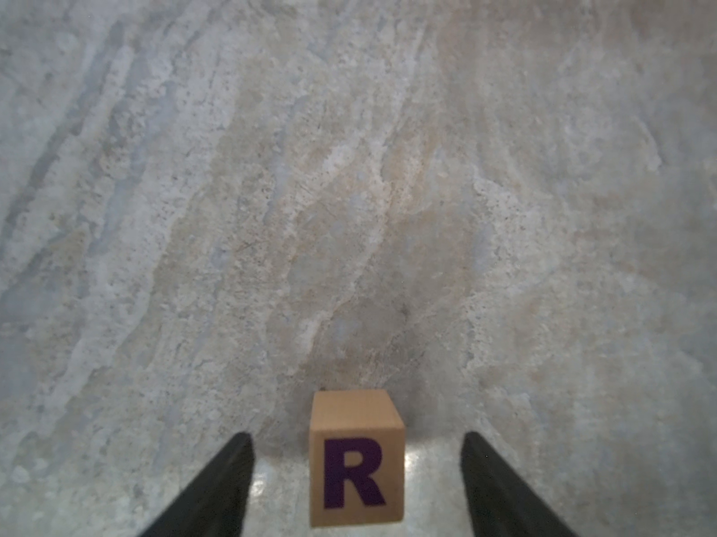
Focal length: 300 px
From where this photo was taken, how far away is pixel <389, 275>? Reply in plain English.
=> From where the picture was taken, pixel <389, 275> is about 12.2 centimeters away.
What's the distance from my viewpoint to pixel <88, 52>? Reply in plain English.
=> The z-distance from the camera to pixel <88, 52> is 11.4 centimeters.
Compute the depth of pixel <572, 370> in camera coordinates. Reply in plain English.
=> Judging by eye, pixel <572, 370> is 12.9 centimeters from the camera.
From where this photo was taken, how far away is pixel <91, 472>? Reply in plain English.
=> Along the camera's viewing axis, pixel <91, 472> is 11.1 centimeters out.
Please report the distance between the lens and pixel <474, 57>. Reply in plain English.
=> Pixel <474, 57> is at a depth of 12.7 centimeters.
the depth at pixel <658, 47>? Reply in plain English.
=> The distance between the lens and pixel <658, 47> is 13.5 centimeters.
